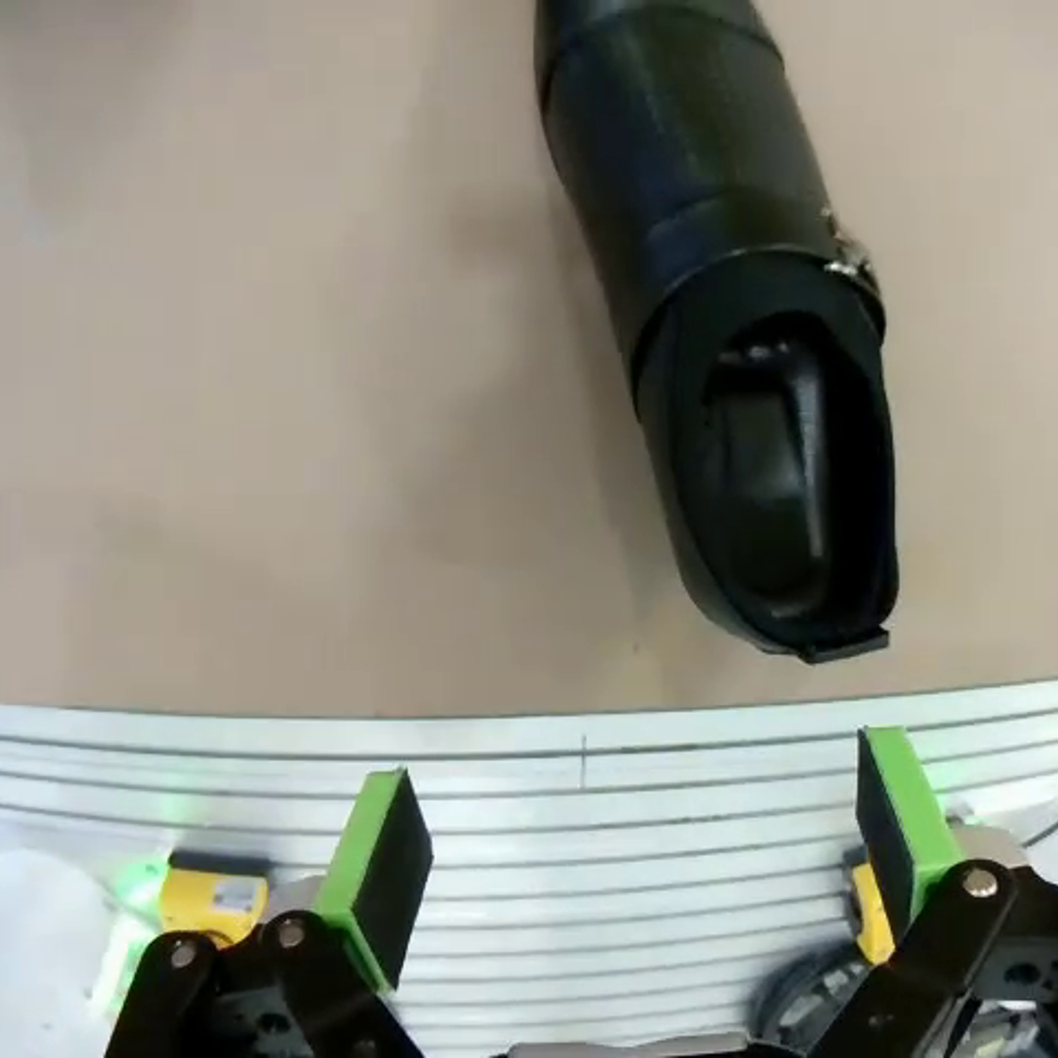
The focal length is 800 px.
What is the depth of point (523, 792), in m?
0.50
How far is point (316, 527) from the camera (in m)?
0.28
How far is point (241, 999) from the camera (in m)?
0.10
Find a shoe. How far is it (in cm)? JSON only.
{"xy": [743, 309], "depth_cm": 19.2}
